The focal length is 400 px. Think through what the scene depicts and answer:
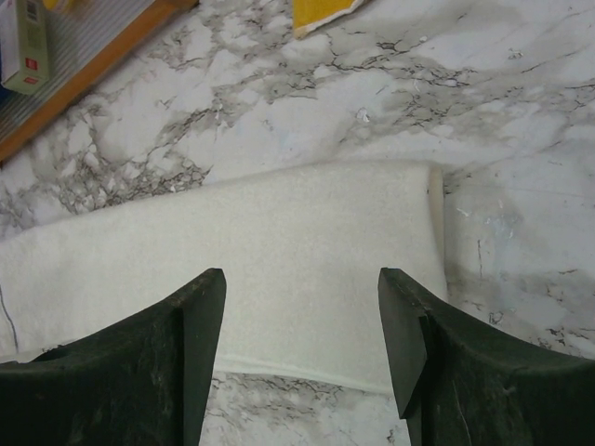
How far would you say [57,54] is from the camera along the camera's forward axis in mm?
535

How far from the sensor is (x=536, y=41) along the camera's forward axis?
211 mm

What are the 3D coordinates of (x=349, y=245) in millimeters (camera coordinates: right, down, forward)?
(36, 16, 278)

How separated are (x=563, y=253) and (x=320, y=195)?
0.517 ft

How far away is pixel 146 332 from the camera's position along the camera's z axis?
8.7 centimetres

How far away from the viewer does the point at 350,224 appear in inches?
10.96

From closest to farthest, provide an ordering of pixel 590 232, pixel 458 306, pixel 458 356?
pixel 458 356
pixel 590 232
pixel 458 306

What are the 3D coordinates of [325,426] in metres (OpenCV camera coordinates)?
(0.021, 0.147, 0.287)

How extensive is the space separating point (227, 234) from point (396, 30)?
20.5cm

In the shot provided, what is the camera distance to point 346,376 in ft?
0.909

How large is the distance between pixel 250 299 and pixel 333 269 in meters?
0.084

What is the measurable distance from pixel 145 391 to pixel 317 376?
22.8cm

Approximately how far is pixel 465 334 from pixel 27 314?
570 mm

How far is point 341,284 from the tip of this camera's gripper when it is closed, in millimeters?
137

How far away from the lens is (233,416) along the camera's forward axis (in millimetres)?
342

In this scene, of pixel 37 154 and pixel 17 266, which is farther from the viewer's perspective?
pixel 37 154

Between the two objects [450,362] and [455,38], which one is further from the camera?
[455,38]

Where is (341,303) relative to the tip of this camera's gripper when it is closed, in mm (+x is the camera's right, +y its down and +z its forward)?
(29, 37, 131)

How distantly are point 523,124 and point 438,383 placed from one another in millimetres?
186

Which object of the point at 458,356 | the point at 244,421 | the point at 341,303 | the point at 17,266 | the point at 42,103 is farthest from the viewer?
the point at 42,103

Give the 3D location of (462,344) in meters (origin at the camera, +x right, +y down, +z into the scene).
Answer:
(0.032, 0.023, 0.075)

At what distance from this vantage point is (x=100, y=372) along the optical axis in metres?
0.064

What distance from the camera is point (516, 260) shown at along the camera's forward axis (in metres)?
0.215

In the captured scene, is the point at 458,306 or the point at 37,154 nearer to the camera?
the point at 458,306

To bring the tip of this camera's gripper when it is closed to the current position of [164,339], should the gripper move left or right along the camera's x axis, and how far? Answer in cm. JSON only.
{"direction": "left", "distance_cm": 3.1}

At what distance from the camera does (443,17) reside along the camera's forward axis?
242 millimetres

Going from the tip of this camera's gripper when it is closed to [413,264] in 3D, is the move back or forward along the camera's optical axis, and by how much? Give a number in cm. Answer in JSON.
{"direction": "forward", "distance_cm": 10.0}
